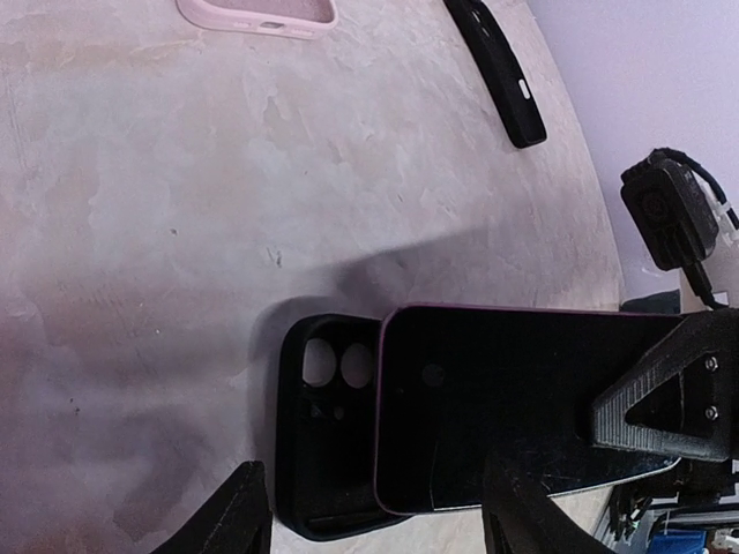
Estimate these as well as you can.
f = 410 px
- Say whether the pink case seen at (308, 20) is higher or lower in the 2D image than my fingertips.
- The pink case seen at (308, 20) is higher in the 2D image.
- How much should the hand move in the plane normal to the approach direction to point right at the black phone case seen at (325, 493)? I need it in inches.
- The gripper should go 0.7 in left and 1.3 in down.
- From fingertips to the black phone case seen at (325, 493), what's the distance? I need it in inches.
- It measures 1.6 in.
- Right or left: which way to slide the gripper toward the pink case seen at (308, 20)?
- The pink case seen at (308, 20)? left.
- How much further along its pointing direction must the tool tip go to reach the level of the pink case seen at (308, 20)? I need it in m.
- Looks like 0.134 m.
